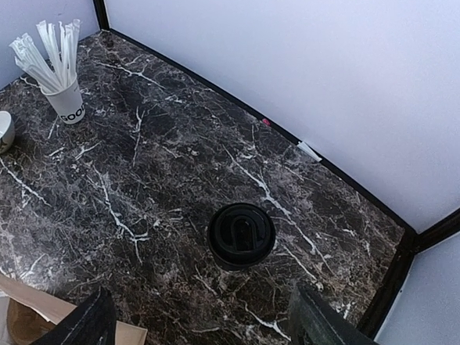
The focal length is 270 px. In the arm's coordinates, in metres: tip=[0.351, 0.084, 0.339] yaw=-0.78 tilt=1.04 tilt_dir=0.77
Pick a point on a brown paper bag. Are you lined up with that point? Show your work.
Brown paper bag: pixel (127, 334)
Spot straight below the gripper: (196, 321)
Gap right in the picture ≈ -0.108 m
Gap up in the picture ≈ -0.028 m
Picture right, in the arm's axes = (cos(yaw), sin(yaw)) = (cos(-0.78), sin(-0.78)) = (0.711, -0.703)
Picture up, in the arm's axes = (-sin(yaw), cos(yaw)) = (0.703, 0.711)
Move = gap right · picture right + gap up · picture up = -0.108 · (0.711, -0.703) + (-0.028) · (0.703, 0.711) = (-0.096, 0.056) m
New position = tip + move = (0.351, 0.084) + (-0.096, 0.056) = (0.255, 0.140) m
Length of the move = √((-0.096)² + 0.056²) = 0.111 m
Lined up (within 0.02 m)? 0.111 ≥ 0.02, so no
